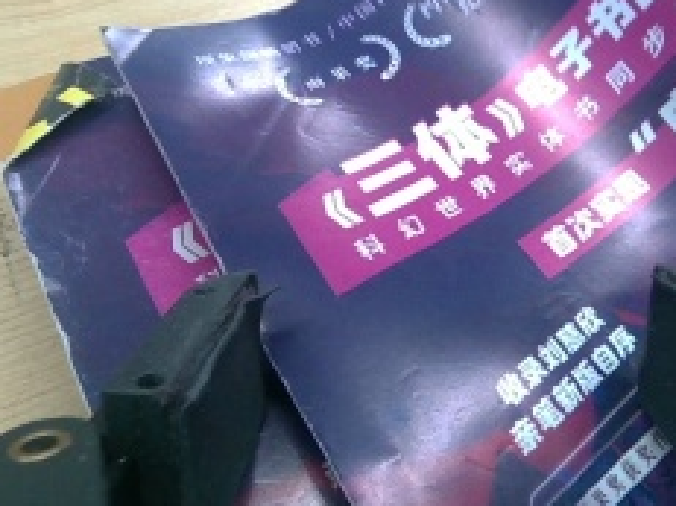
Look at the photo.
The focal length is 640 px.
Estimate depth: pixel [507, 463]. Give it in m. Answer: ~0.081 metres.
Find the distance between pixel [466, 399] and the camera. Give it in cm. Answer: ~8.7 centimetres.
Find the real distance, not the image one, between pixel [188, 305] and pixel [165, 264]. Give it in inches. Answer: ~0.7 inches.
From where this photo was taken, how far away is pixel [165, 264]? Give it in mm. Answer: ~99 millimetres.
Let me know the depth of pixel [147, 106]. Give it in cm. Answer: ~11.8 centimetres.
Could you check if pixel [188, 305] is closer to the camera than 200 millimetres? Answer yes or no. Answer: Yes.
